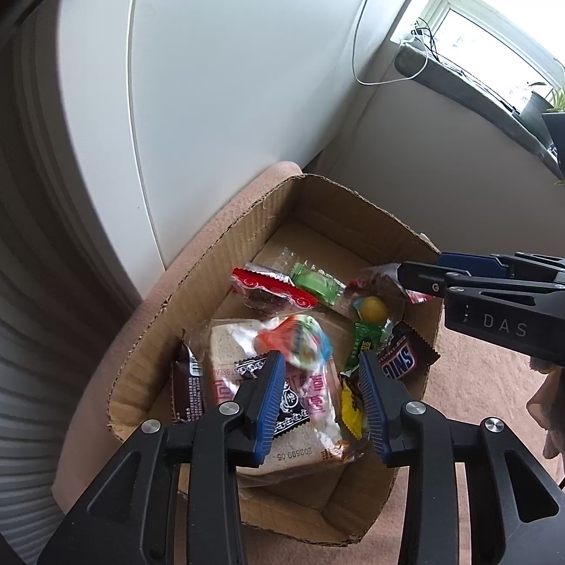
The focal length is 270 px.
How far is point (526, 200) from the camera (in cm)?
55.2
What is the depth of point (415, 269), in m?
0.163
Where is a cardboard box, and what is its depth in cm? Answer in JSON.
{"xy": [223, 278], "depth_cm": 19.9}
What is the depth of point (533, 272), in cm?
13.4
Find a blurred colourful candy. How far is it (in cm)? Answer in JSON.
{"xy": [303, 341], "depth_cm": 17.2}
